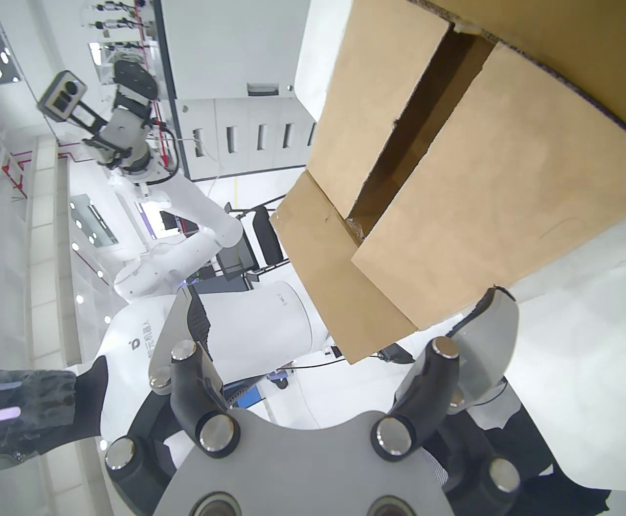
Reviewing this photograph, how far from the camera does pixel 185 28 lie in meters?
0.61

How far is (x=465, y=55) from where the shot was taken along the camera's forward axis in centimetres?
27.3

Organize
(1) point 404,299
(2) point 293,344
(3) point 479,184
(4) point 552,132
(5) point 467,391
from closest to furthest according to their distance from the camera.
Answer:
1. (5) point 467,391
2. (4) point 552,132
3. (3) point 479,184
4. (1) point 404,299
5. (2) point 293,344

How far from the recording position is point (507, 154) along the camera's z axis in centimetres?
15.1

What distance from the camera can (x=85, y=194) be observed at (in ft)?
15.10

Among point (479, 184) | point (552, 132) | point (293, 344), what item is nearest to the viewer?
point (552, 132)

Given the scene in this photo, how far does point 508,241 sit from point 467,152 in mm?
75

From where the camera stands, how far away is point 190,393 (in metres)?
0.07

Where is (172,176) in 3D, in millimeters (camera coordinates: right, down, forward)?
(-277, -174, 466)

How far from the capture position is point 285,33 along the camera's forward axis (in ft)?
2.37

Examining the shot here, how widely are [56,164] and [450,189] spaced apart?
264.98 inches

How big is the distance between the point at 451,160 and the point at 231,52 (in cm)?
87.6

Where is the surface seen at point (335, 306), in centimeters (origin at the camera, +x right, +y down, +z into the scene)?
(4.0, 6.9, 35.4)

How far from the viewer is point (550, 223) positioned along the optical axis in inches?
5.71

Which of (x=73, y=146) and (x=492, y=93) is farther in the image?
(x=73, y=146)

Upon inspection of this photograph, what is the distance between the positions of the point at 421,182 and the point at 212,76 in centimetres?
87.9

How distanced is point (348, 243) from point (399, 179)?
18.7 cm

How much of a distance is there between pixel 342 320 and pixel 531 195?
0.26m

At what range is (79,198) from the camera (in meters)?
4.60

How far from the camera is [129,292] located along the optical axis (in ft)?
1.83

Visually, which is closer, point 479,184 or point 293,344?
point 479,184

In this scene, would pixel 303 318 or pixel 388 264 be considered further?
pixel 303 318

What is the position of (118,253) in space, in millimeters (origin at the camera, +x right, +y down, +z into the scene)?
(-4544, -195, 5445)
